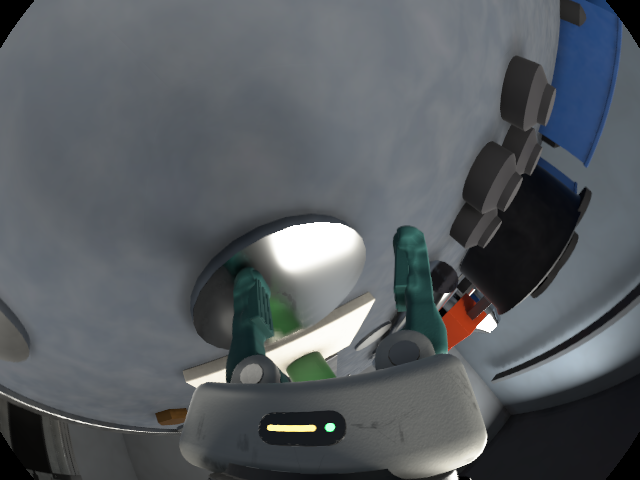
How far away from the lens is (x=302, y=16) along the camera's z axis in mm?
58

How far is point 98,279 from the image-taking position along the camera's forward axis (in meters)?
0.077

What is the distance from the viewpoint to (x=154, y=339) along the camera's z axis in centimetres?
12.7

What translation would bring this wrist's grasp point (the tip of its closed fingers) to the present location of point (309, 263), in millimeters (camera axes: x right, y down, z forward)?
(-11, 3, 29)

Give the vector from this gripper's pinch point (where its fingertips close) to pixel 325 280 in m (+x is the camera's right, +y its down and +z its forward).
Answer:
(0.001, 0.020, 0.056)

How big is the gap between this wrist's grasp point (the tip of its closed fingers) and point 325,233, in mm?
24

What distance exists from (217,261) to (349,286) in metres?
0.133

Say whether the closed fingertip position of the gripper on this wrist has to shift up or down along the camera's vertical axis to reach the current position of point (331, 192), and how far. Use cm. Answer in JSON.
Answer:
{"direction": "up", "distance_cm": 4.1}

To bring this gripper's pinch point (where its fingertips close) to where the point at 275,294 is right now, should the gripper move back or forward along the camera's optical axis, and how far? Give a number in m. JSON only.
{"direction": "forward", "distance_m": 0.031}

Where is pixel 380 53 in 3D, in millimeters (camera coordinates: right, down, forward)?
(31, -96, 85)

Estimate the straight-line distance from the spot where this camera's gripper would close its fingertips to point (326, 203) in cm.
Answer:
3.8

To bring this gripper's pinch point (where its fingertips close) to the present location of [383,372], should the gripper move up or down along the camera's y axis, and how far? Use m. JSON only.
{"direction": "down", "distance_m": 0.016}

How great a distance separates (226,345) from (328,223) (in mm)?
134

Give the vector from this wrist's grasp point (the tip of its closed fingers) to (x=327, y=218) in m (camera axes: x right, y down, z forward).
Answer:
(0.001, -0.026, 0.018)

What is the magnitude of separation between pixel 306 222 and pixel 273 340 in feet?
0.455

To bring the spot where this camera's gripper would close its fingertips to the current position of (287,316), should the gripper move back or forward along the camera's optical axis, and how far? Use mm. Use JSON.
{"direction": "forward", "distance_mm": 63}

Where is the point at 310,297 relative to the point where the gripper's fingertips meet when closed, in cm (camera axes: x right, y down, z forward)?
(-1.2, 3.6, 6.2)

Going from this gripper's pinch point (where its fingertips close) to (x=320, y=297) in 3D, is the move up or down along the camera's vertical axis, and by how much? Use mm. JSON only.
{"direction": "down", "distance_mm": 38}

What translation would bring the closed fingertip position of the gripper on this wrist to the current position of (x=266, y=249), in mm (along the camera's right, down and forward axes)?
(-33, -7, -1)

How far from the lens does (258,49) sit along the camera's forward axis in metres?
0.062
